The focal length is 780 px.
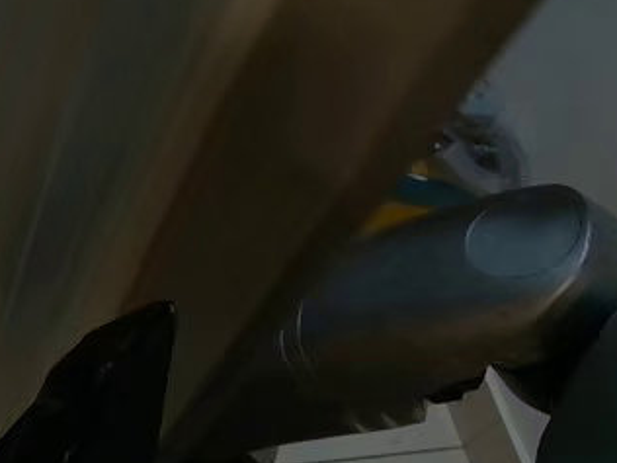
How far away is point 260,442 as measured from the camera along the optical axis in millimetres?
462

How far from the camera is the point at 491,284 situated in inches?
13.47

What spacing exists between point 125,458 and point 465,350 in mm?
279

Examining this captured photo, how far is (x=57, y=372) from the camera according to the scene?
9.1 cm

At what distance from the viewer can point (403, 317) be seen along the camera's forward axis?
36.7cm

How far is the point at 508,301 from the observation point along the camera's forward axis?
33.7 centimetres

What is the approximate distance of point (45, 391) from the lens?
0.287 feet

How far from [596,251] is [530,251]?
0.03 metres

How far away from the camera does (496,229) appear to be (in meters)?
0.35

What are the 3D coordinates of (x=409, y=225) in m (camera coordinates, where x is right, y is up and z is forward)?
(0.051, 0.003, 0.388)

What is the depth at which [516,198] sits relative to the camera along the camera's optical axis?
0.36 metres

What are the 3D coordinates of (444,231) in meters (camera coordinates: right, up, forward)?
(0.065, 0.000, 0.369)

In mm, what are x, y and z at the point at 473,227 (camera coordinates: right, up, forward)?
(77, 2, 361)

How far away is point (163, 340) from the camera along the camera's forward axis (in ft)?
0.35
